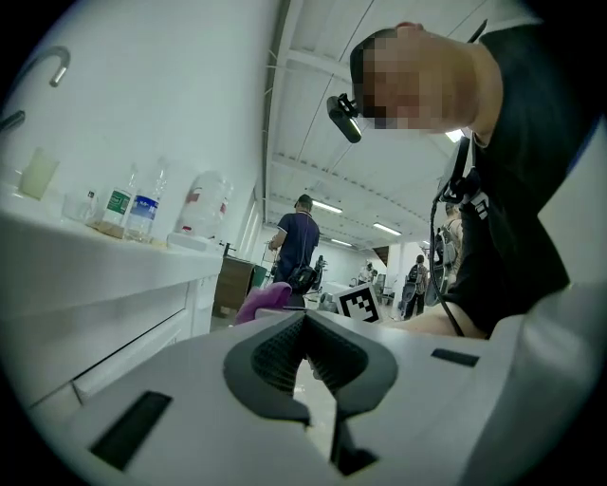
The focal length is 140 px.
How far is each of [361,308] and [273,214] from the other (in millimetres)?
4975

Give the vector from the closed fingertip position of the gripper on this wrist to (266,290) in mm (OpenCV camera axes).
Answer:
(-70, 28, 114)

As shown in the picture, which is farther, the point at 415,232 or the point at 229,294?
the point at 415,232

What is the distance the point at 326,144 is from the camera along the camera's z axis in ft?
7.377

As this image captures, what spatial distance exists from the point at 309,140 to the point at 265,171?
136.4 centimetres

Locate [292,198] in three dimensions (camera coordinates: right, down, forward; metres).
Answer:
(-0.389, -1.371, 4.462)

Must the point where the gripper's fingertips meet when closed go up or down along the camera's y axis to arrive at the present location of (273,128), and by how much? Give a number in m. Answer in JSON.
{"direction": "up", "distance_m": 1.816}

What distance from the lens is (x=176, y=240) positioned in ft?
2.199

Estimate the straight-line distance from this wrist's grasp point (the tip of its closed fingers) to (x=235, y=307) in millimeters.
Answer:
1698

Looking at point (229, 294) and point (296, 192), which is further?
point (296, 192)

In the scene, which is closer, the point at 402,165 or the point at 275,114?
the point at 275,114

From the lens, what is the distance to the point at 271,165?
2852 millimetres

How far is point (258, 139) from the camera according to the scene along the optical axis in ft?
6.359

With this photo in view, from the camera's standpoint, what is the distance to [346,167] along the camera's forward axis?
2.680 metres

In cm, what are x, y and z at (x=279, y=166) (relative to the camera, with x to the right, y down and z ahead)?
(-58.5, -172.9, 304.5)

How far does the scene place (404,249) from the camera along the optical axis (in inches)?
169.72

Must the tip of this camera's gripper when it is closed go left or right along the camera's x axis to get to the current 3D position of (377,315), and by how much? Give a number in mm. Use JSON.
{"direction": "right", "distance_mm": 100}

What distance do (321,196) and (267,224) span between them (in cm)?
218.8

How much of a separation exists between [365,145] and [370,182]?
103.9cm

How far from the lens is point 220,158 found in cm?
107.3

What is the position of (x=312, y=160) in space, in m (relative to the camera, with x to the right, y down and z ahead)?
(0.161, -1.673, 2.728)

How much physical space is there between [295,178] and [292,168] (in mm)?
639

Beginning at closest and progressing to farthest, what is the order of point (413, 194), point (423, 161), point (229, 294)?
1. point (229, 294)
2. point (423, 161)
3. point (413, 194)

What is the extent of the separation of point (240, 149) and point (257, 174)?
1386mm

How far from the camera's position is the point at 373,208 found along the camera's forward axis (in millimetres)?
3805

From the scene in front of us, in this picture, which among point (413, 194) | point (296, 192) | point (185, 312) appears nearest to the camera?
point (185, 312)

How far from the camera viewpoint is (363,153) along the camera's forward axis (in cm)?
221.1
